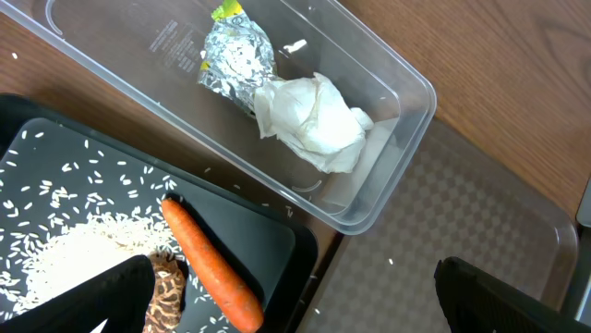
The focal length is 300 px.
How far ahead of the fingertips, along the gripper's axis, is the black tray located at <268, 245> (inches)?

6.1

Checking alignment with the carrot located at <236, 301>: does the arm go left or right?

left

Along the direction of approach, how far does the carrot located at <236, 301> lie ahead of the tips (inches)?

4.2

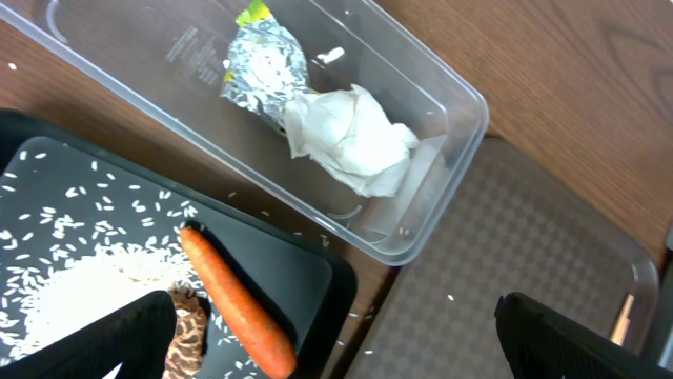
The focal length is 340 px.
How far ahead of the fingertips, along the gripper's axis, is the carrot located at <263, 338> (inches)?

4.3

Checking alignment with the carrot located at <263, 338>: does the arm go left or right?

left

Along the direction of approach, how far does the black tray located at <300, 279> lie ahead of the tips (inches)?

6.1

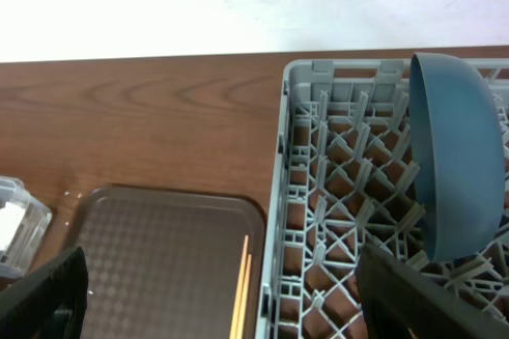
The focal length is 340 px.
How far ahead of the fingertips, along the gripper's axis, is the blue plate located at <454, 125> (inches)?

6.1

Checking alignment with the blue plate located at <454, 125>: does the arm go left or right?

right

